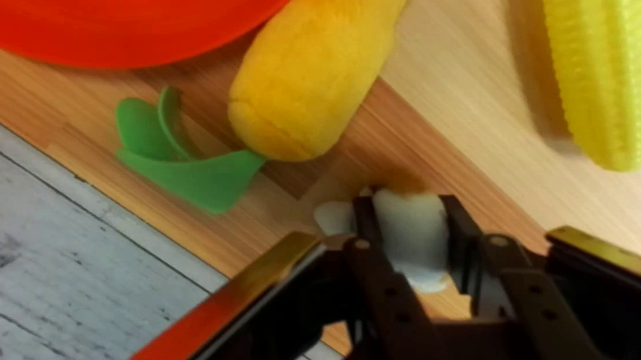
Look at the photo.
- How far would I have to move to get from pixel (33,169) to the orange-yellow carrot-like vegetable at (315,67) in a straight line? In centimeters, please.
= 12
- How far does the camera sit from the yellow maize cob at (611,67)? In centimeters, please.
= 13
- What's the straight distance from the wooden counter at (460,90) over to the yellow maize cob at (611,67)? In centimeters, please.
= 5
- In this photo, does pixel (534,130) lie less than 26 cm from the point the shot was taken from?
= yes
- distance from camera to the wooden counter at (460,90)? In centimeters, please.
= 17
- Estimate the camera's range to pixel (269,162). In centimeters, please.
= 18
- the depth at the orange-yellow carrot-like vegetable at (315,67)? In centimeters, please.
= 13
